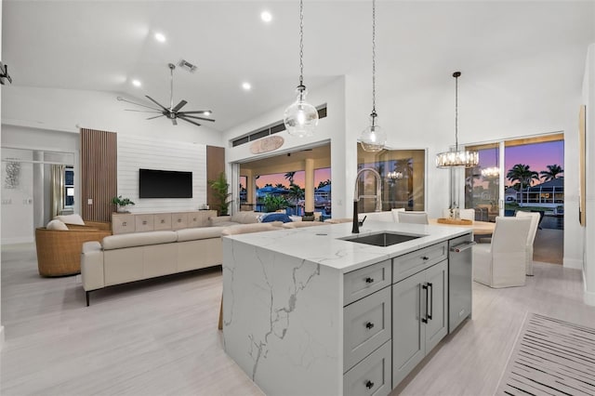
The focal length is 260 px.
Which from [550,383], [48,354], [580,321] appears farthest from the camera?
[580,321]

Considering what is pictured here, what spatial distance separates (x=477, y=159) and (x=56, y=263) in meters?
6.74

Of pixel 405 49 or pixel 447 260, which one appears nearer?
pixel 447 260

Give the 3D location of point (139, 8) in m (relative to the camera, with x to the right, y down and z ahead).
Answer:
(-2.24, -2.69, 3.68)

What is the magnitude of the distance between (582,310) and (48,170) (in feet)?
33.9

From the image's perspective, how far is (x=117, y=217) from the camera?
6176 mm

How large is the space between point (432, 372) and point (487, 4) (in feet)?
12.0

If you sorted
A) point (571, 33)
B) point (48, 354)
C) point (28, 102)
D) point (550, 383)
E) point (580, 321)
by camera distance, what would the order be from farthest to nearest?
point (28, 102) → point (571, 33) → point (580, 321) → point (48, 354) → point (550, 383)

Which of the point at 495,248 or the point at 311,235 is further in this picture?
the point at 495,248

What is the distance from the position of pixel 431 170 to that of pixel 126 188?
7659mm

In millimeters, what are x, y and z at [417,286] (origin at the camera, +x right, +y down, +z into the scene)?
(756, 557, 1624)

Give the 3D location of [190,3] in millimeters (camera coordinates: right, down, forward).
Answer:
(-1423, -2581, 3428)

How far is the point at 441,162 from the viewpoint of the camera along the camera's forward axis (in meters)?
4.55

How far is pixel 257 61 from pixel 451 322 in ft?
15.1

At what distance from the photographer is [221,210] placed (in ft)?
26.9

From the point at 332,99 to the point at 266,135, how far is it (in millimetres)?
2430

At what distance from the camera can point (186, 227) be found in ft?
23.6

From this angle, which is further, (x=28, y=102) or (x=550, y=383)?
(x=28, y=102)

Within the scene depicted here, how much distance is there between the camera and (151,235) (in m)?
3.13

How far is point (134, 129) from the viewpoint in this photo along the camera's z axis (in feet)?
22.7

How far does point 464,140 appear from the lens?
5.53 meters

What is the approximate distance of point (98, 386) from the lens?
63.4 inches

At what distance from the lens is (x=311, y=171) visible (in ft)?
32.2
